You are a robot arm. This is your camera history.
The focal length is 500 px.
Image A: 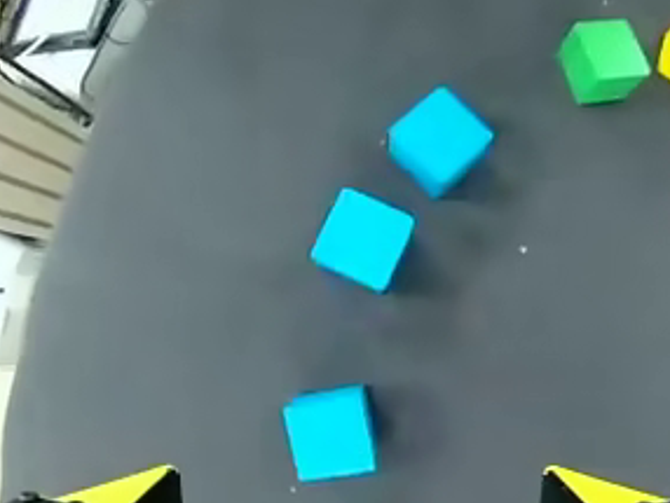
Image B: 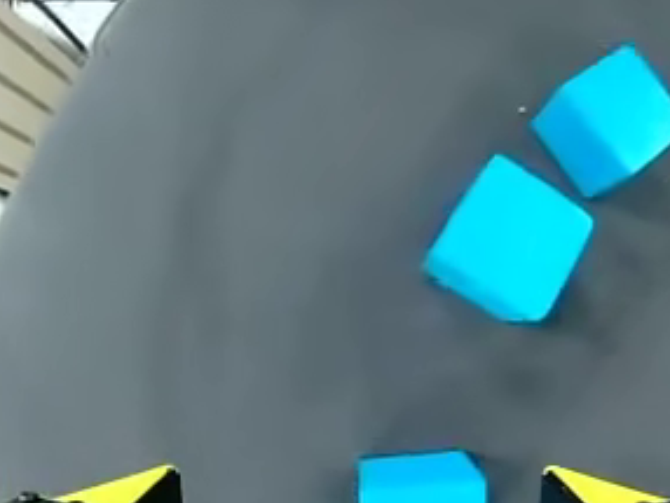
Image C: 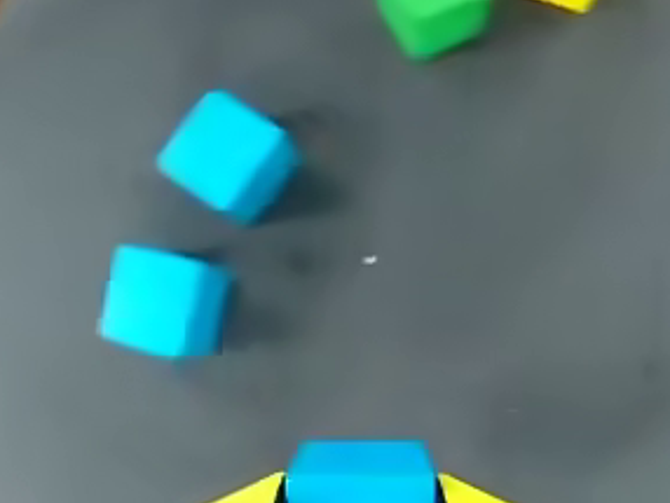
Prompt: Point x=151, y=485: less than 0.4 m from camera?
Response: yep

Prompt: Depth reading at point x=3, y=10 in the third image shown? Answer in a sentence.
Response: It's roughly 0.210 m from the lens.

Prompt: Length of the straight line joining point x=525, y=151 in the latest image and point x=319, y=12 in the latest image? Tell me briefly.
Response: Roughly 0.098 m.

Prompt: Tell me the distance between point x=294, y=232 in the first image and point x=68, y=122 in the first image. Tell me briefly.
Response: approx 0.511 m

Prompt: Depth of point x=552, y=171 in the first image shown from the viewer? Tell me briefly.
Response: Around 0.208 m.

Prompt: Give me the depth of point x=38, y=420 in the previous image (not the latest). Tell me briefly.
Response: Depth: 0.142 m.

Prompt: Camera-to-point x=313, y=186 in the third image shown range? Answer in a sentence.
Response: That's 0.176 m.

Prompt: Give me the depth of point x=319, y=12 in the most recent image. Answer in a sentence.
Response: It's 0.185 m away.

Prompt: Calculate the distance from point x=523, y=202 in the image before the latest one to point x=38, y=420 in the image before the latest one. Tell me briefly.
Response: ~0.166 m

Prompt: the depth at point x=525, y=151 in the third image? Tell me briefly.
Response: About 0.170 m.

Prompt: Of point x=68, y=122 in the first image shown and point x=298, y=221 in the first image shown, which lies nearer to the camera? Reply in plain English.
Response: Point x=298, y=221 in the first image shown, by the look of it.

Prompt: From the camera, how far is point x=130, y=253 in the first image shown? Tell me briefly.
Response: Looks like 0.225 m.

